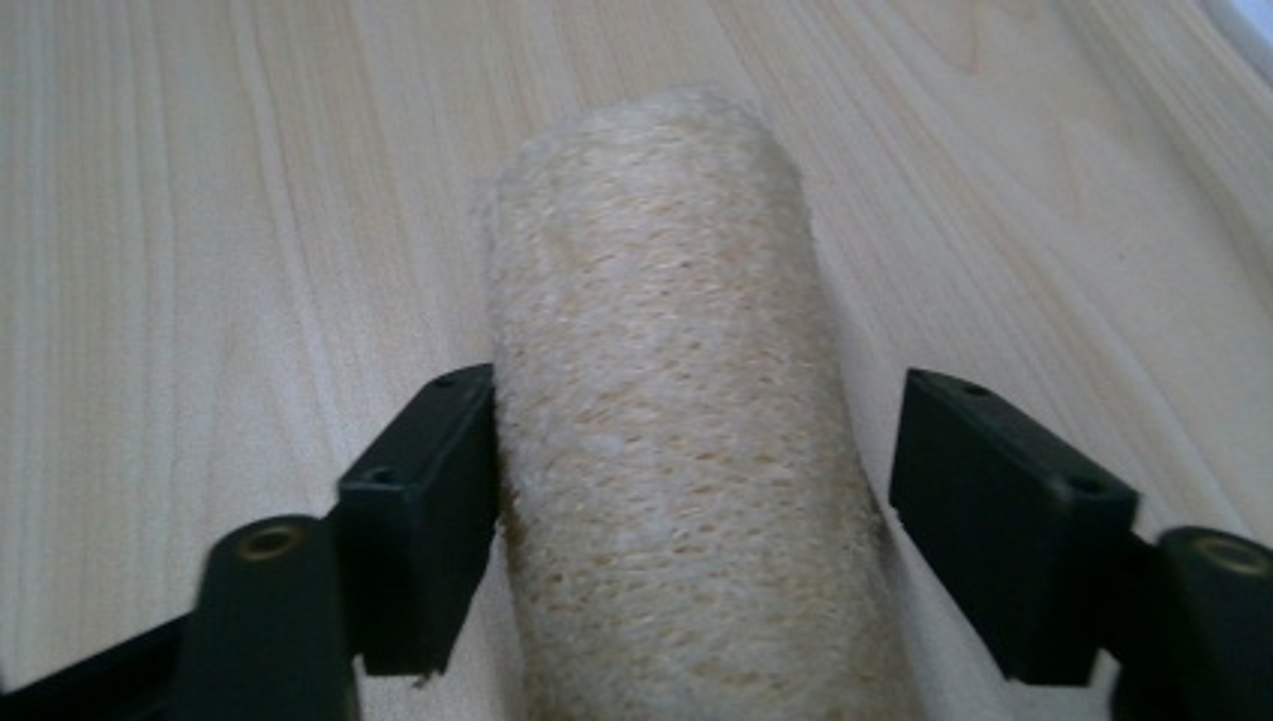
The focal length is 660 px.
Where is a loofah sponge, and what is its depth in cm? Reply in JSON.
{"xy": [704, 611], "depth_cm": 6.2}
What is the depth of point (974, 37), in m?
0.151
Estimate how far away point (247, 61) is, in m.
0.153
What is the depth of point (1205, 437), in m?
0.116
